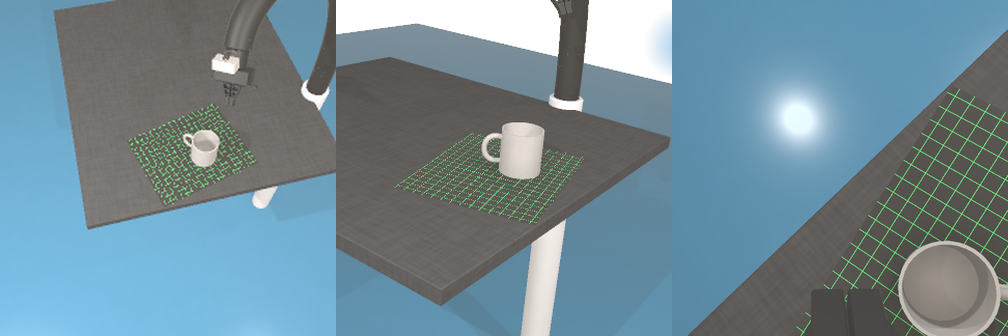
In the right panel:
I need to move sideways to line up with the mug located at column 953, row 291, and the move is 13.0 centimetres right.
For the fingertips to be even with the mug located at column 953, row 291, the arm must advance 22.3 centimetres.
